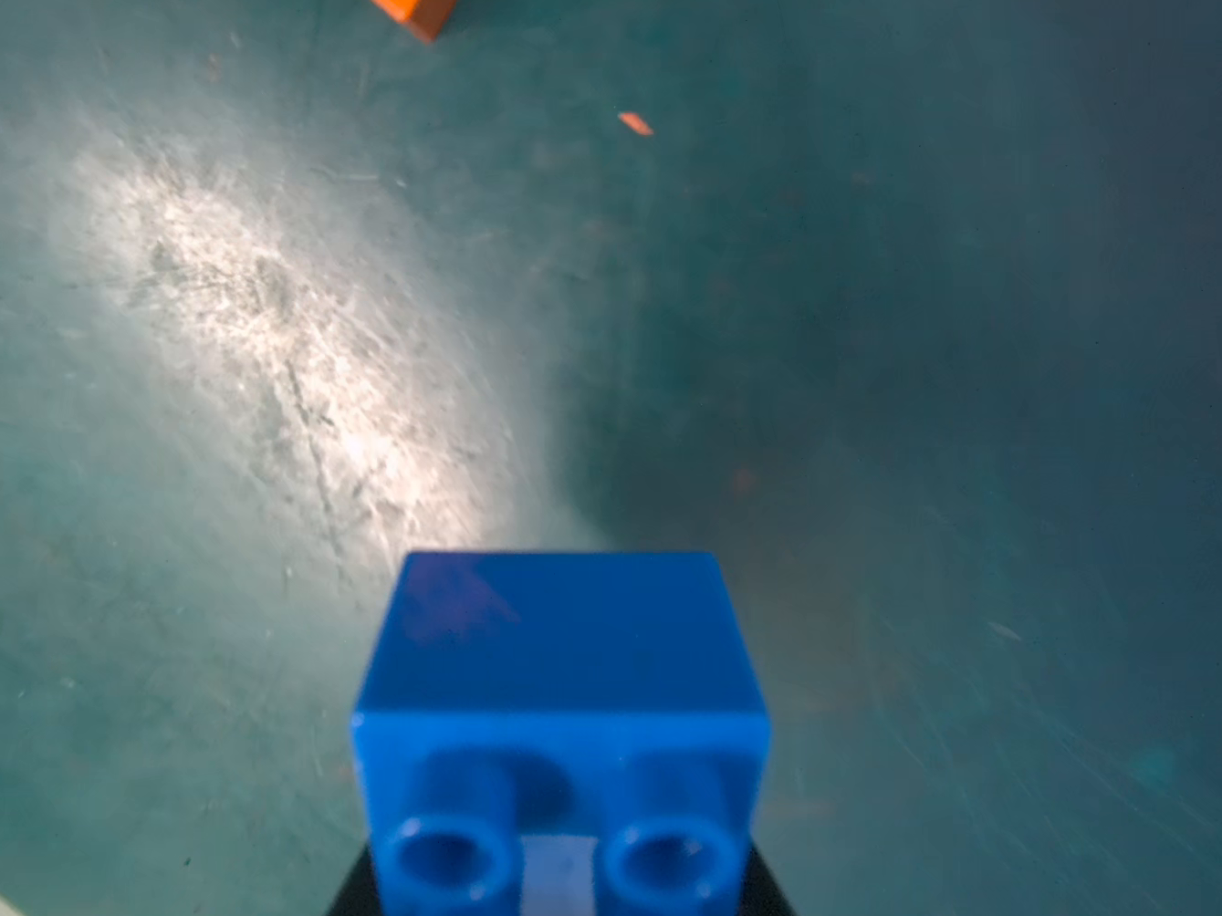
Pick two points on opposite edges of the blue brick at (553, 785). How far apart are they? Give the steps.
Real size: about 4.1 cm
Edges: (360, 785), (758, 785)
Size in pixels = 758 - 360 = 398 px
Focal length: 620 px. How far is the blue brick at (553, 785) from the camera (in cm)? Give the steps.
Distance = focal length * real size / size in pixels = 620 * 4.1 / 398 = 6.4 cm
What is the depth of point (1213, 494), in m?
0.141
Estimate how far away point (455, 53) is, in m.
0.121
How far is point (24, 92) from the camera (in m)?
0.128
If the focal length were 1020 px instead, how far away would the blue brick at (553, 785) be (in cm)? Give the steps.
Distance = focal length * real size / size in pixels = 1020 * 4.1 / 398 = 10.5 cm
